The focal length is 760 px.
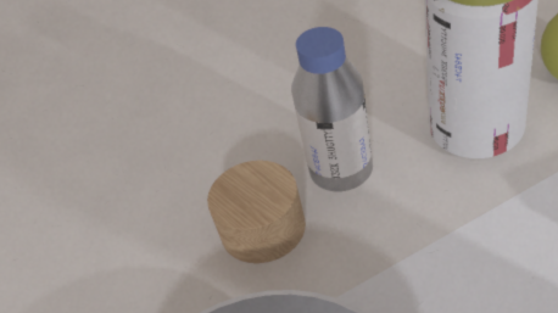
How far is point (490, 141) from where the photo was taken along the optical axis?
20.65 inches

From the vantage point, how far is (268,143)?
1.944ft

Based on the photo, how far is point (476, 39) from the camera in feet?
1.513

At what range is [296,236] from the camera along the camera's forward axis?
1.691 feet

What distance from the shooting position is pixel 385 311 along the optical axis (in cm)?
47.3

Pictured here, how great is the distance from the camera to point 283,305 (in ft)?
1.429

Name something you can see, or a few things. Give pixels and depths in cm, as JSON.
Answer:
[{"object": "bottle", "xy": [331, 111], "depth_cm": 49.0}, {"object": "cylinder", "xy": [257, 211], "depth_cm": 49.7}, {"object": "jar", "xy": [479, 39], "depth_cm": 46.1}]

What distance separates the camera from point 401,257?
0.498 m
